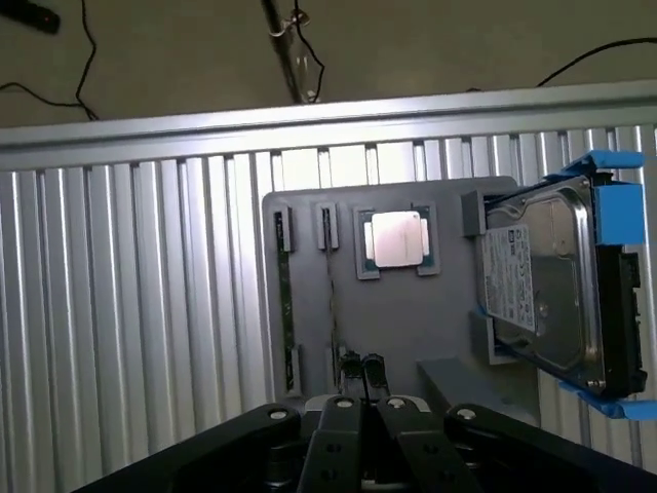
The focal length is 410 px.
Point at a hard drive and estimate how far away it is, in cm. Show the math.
Location: (559, 297)
Endpoints: (553, 183), (566, 382)
Apparent span = sqrt((566 - 553)**2 + (382 - 183)**2) = 199 px
True span ~ 10.0 cm
Depth = focal length * true span / apparent span = 410 * 10.0 / 199 = 20.6 cm
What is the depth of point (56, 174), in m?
0.34
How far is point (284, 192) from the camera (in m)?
0.33
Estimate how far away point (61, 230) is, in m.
0.34
